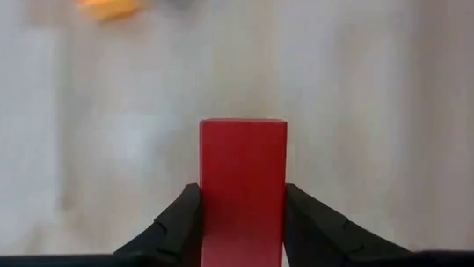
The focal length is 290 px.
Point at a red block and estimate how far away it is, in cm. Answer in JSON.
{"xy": [241, 143], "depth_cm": 9.6}
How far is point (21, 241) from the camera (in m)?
0.17
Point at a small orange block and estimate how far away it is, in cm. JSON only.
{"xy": [110, 3], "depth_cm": 16.4}
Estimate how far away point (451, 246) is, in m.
0.19
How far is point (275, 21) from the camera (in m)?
0.18
